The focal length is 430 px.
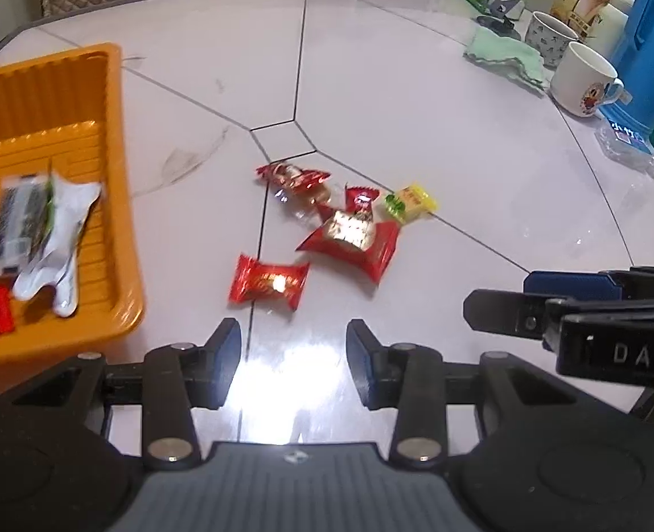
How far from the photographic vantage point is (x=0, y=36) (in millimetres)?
926

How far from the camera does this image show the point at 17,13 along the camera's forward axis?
0.90 m

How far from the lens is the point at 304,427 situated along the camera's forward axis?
237 millimetres

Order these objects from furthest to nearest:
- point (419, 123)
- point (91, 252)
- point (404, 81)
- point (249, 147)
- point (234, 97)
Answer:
point (404, 81)
point (419, 123)
point (234, 97)
point (249, 147)
point (91, 252)

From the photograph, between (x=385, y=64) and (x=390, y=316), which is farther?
(x=385, y=64)

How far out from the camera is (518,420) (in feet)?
0.22

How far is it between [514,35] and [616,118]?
0.804 feet

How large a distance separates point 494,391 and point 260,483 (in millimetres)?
51

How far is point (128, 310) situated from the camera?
0.600ft

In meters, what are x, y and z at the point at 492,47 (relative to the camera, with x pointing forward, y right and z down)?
(0.518, 0.245, -0.305)

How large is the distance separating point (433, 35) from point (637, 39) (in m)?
0.32

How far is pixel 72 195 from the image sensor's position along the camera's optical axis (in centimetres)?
26.5

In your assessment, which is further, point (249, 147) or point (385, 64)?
point (385, 64)

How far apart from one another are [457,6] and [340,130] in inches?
19.47

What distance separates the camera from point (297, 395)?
0.25 metres

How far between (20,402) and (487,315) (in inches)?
6.73

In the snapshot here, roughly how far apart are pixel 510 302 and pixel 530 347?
15.6 centimetres

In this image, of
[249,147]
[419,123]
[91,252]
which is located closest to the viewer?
[91,252]

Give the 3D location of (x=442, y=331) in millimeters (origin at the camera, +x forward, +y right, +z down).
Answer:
(288, 81, 46)

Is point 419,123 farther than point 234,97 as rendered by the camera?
Yes

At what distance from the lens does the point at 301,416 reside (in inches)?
9.46

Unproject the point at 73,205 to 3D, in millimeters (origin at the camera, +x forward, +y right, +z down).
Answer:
(257, -177, -39)

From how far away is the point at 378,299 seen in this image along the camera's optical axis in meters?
0.29
